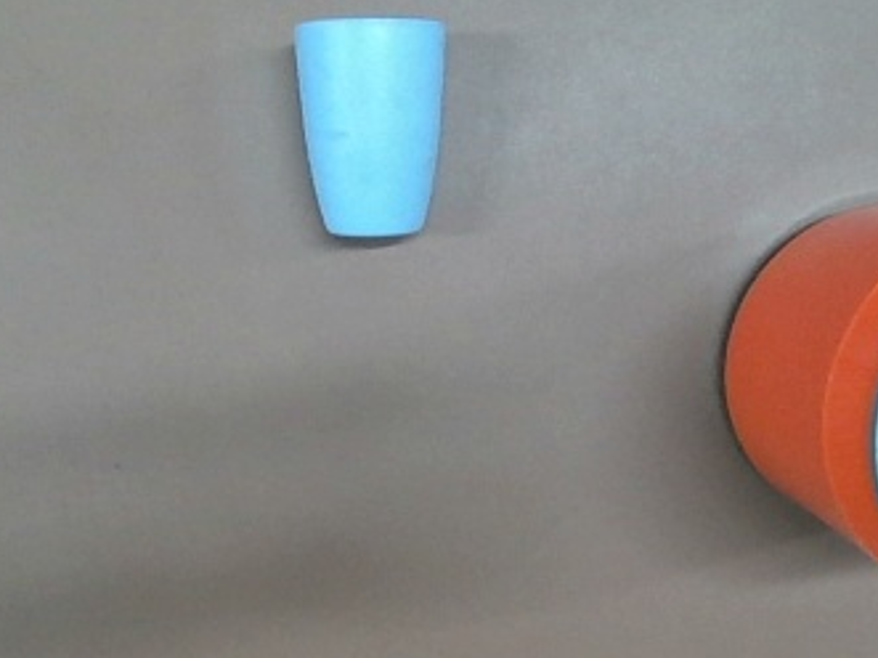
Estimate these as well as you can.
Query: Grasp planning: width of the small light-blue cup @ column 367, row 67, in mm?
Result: 68mm
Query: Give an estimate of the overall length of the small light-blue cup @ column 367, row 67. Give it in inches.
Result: 4.2in
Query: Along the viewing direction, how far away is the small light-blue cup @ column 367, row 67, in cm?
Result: 50.0cm
